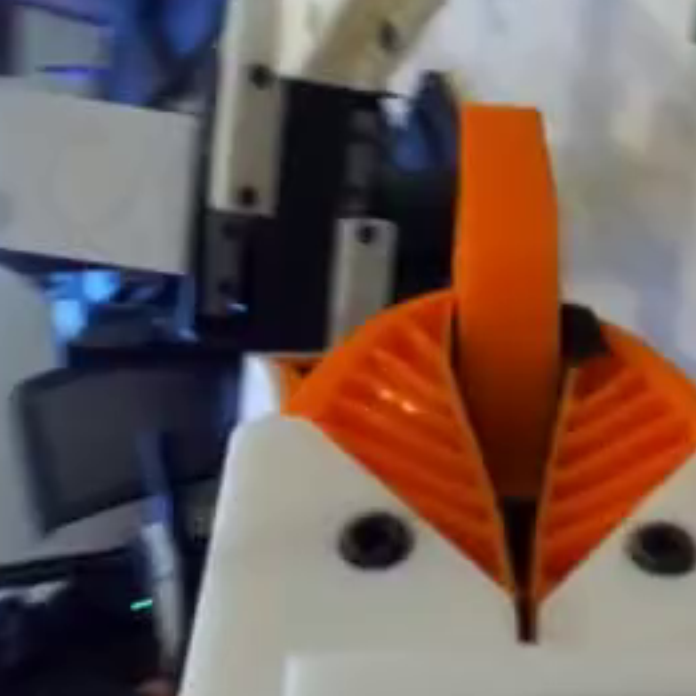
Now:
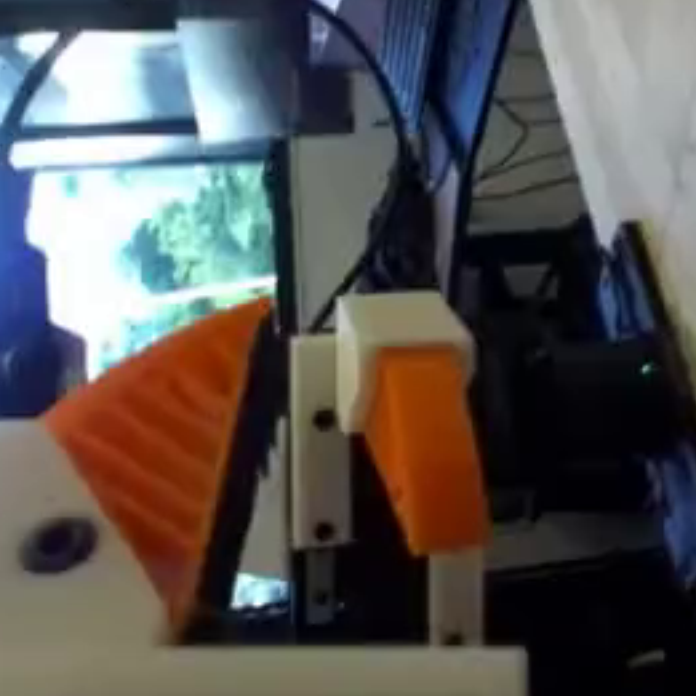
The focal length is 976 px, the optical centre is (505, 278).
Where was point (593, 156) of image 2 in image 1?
hidden
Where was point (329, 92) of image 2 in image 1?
out of view
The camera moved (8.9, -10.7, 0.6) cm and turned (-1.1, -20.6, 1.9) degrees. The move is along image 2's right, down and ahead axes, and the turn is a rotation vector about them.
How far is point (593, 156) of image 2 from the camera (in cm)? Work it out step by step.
Match in image 1: hidden, so can't triangulate
Depth ≈ 64.8 cm
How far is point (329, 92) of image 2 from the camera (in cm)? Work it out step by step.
Match in image 1: out of view, so can't triangulate
Depth ≈ 224.4 cm
